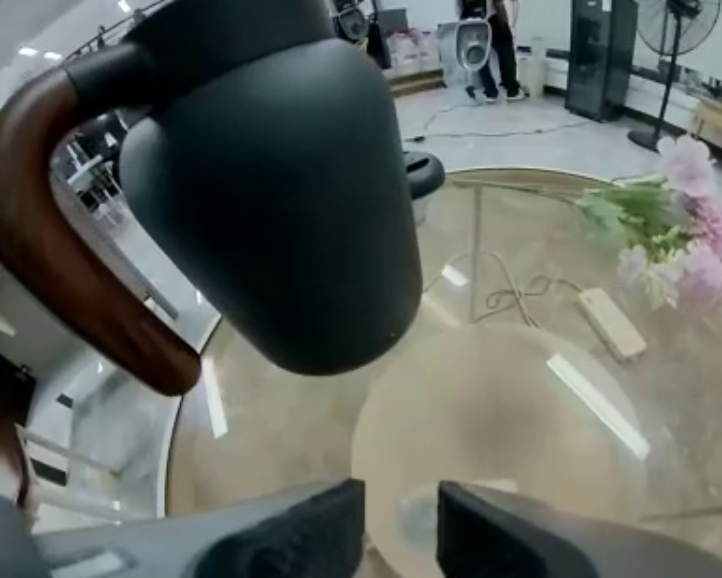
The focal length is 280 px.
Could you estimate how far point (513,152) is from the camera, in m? 1.47 m.
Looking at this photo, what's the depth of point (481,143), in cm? 164 cm.
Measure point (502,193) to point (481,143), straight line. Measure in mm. 1637 mm.
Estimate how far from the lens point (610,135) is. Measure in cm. 153 cm.
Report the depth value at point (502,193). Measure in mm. 341 mm.
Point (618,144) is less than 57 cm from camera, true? Nope.
